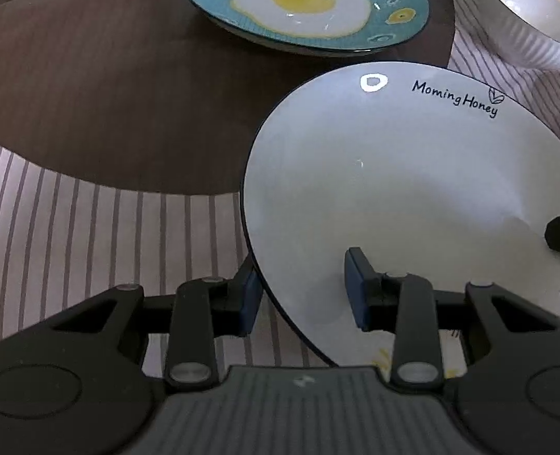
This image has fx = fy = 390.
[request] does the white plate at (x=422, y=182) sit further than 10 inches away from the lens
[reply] no
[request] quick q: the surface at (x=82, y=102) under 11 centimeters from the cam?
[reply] no
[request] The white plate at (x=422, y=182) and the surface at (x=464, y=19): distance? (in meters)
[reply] 0.213
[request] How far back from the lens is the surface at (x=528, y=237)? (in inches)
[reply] 7.5
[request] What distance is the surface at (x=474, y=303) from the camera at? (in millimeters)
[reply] 85
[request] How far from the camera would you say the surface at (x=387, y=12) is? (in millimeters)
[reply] 265
